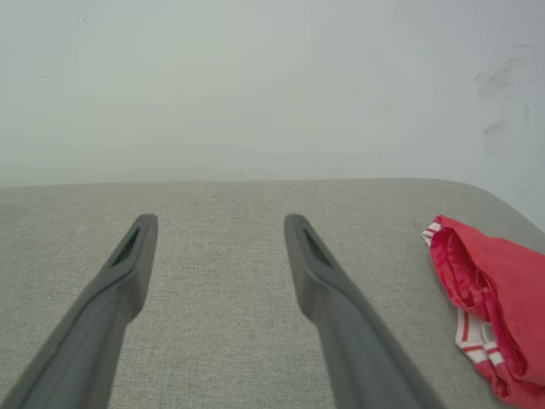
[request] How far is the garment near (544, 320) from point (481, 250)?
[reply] about 6.5 centimetres
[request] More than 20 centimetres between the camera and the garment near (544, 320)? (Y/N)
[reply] Y
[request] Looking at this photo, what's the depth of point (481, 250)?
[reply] about 29.7 centimetres
